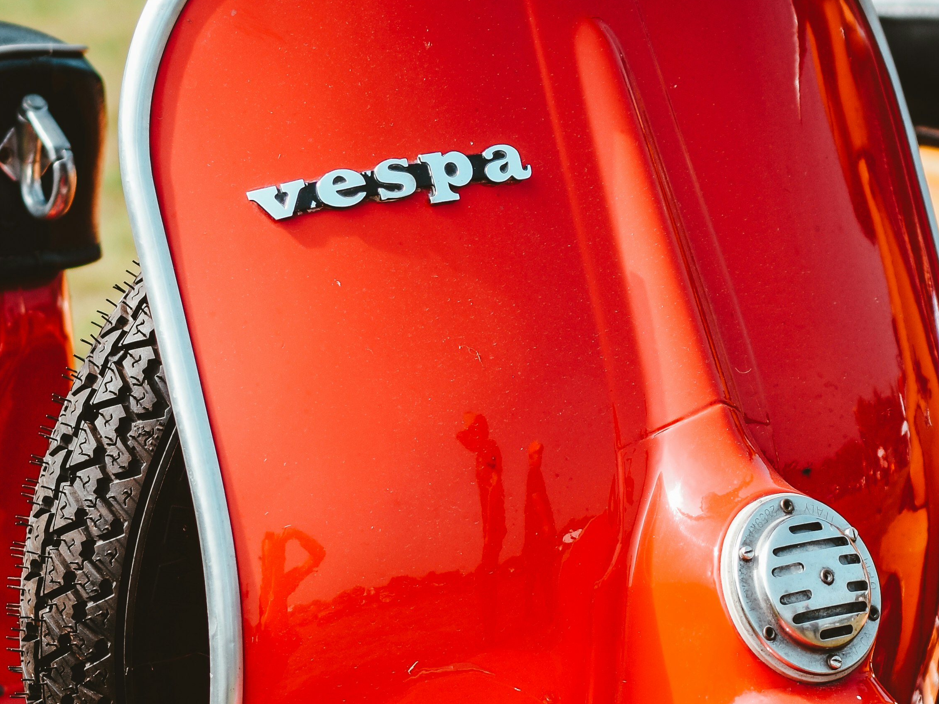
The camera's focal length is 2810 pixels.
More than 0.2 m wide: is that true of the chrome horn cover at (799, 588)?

No.

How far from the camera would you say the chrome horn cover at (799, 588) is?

1.27 m.

